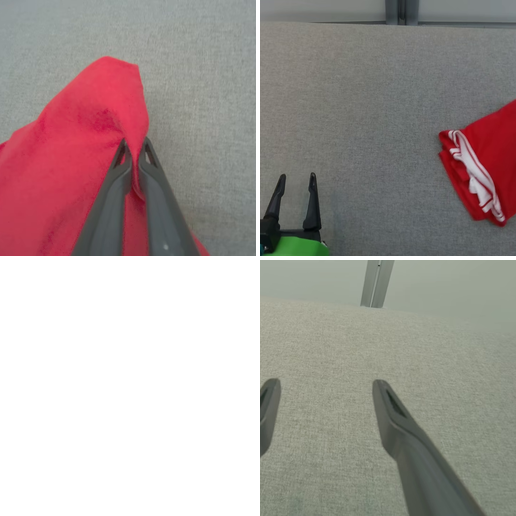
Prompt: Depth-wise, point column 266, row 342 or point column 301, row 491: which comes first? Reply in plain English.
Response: Looks like point column 301, row 491.

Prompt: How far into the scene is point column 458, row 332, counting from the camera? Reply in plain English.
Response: Approximately 406 millimetres.

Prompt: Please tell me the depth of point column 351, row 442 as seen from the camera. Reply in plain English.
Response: Roughly 199 millimetres.

